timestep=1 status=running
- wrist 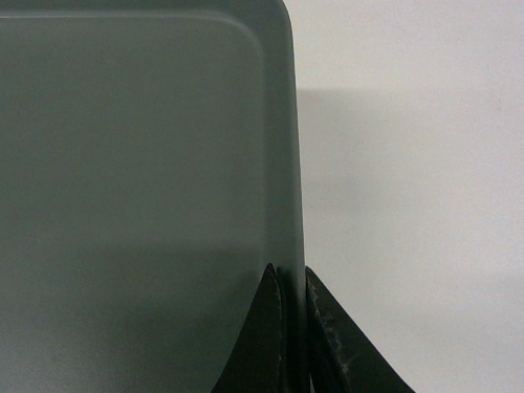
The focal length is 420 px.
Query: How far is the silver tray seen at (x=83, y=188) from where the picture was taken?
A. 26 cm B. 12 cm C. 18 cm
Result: B. 12 cm
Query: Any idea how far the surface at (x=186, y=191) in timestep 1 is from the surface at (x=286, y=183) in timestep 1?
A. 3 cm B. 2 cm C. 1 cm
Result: A. 3 cm
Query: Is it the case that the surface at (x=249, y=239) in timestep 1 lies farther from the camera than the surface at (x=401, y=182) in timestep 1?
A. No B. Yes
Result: A. No
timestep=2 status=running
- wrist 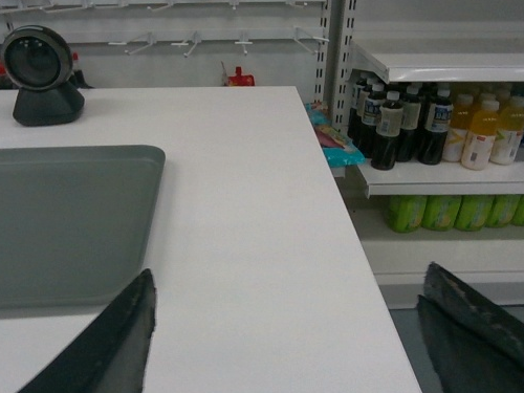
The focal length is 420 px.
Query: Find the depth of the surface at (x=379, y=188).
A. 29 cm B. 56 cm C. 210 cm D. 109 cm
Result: D. 109 cm
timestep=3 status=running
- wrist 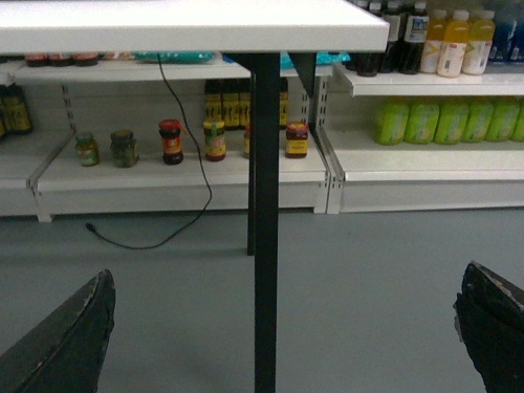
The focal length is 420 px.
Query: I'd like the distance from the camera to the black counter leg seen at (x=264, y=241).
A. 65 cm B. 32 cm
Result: A. 65 cm
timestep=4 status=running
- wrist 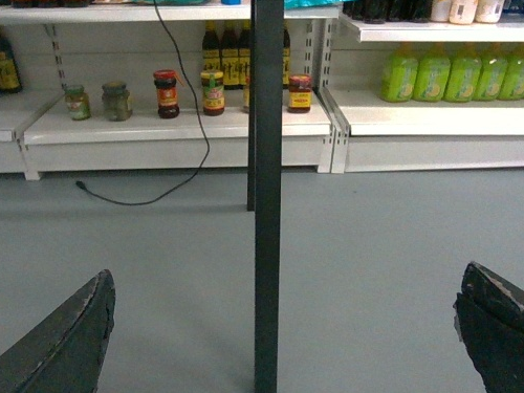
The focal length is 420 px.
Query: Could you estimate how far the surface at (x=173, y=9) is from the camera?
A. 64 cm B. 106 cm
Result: B. 106 cm
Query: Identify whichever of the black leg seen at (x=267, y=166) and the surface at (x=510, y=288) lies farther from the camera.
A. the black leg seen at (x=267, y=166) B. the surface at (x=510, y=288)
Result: A. the black leg seen at (x=267, y=166)
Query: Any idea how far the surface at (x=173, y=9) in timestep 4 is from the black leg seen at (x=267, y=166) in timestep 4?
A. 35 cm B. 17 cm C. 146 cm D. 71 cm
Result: D. 71 cm
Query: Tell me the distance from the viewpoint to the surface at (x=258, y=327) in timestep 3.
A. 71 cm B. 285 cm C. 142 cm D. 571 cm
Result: A. 71 cm
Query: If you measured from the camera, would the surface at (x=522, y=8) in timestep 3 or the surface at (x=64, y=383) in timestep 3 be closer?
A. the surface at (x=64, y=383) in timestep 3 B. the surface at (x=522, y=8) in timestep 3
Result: A. the surface at (x=64, y=383) in timestep 3
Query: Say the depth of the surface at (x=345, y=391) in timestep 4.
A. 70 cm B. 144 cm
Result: A. 70 cm
